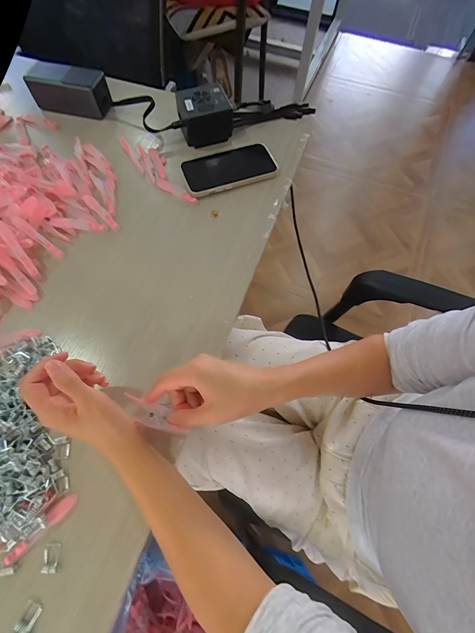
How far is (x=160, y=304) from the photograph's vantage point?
1.238ft

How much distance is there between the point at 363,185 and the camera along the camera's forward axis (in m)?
1.57

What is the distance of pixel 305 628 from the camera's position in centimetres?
19.7

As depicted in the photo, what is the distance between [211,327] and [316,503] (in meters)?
0.30

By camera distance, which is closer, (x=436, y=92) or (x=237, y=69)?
(x=237, y=69)

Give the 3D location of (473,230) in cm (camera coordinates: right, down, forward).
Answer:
(107.1, -38.1, 140.4)

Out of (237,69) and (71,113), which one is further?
(237,69)

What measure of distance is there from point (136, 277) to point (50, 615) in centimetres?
36.7

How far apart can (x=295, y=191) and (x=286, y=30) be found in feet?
2.99

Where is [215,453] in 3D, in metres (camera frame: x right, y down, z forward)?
(-0.029, 0.179, 0.356)

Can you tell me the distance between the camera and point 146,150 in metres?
0.47

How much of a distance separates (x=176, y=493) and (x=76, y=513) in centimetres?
11.3

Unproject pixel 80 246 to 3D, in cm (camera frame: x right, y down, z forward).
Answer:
(-22.4, -9.6, 39.9)

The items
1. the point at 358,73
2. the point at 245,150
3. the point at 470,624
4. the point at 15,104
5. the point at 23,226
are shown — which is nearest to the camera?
the point at 470,624

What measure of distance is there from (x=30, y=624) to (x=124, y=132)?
64.0cm

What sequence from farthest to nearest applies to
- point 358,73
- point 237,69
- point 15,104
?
1. point 358,73
2. point 237,69
3. point 15,104

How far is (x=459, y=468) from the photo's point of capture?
20.0 cm

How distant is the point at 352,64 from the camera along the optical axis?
72.80 inches

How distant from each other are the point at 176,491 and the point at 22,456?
0.16 metres

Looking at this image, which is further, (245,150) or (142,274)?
(245,150)

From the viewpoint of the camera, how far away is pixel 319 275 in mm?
1263

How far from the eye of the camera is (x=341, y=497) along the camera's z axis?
383 mm

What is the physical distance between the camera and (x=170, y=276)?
1.286 feet
